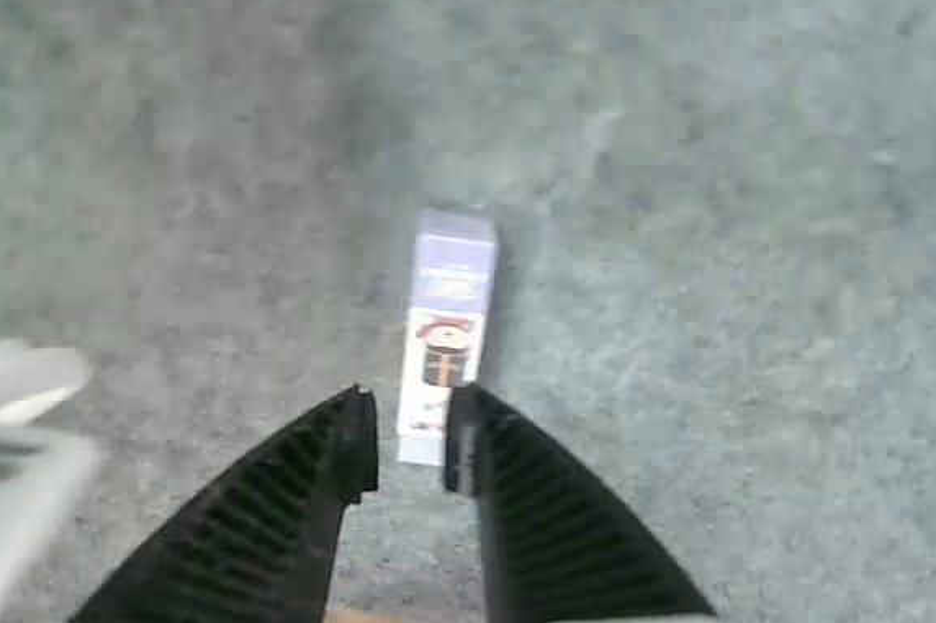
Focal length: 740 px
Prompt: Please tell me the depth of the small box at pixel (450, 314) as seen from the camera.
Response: Around 16.0 centimeters

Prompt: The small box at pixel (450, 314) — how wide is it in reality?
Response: Around 1.7 centimeters

